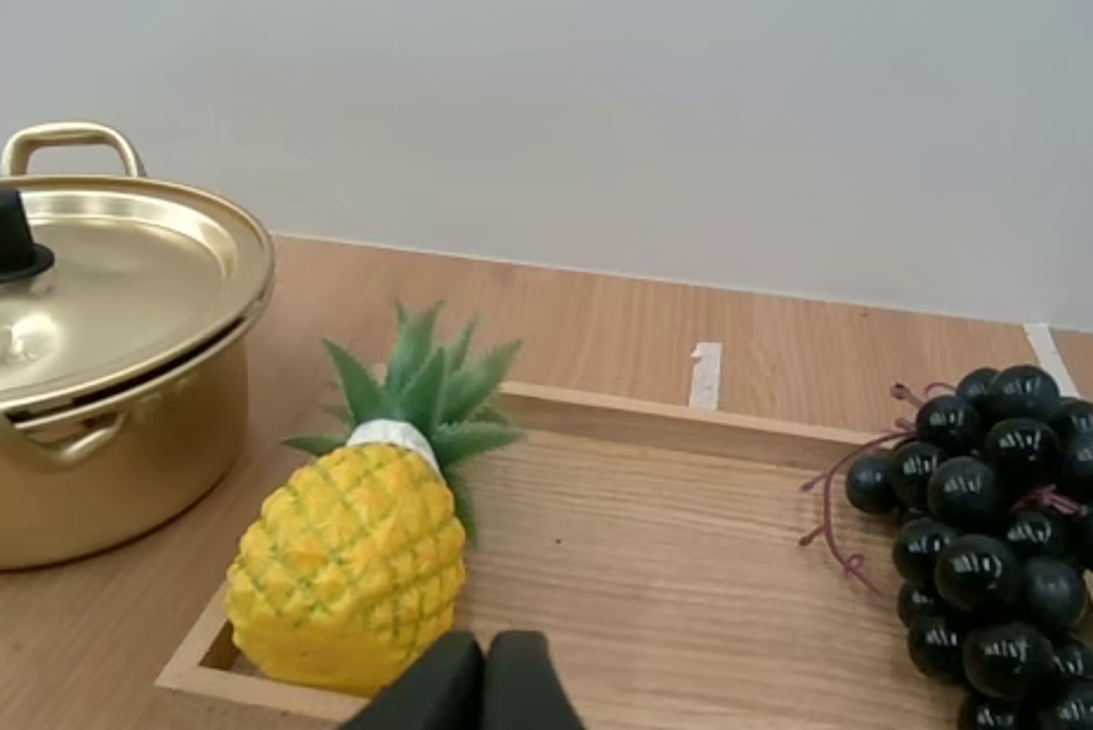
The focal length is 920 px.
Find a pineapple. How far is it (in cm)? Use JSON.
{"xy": [348, 572], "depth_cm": 21.6}
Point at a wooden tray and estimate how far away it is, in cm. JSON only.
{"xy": [737, 674], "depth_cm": 26.5}
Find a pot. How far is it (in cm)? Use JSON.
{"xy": [38, 390], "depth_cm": 24.6}
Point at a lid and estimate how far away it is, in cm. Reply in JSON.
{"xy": [29, 294], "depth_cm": 28.7}
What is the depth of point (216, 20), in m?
0.440
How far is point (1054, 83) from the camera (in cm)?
39.9
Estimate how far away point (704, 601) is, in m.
0.287
